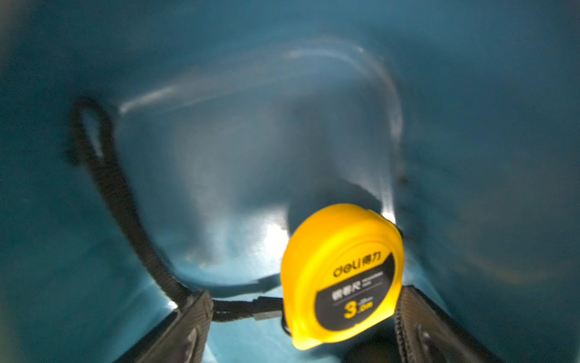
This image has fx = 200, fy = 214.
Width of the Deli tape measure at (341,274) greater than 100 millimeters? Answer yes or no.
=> No.
